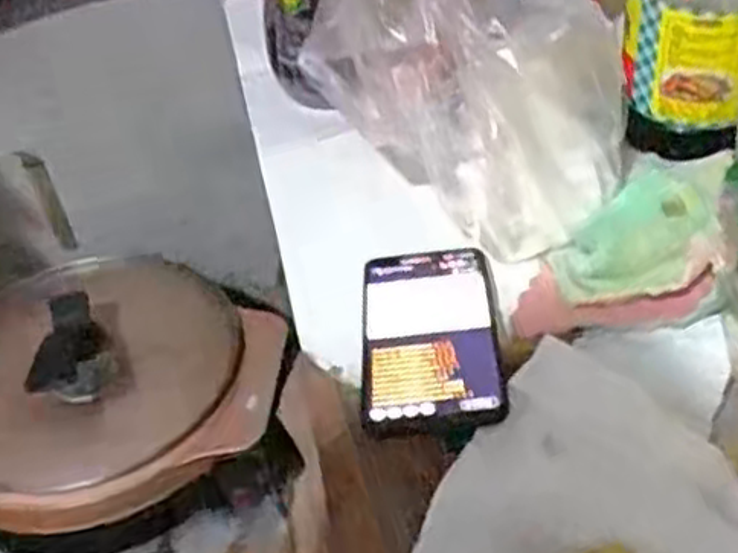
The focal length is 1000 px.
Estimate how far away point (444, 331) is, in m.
0.529
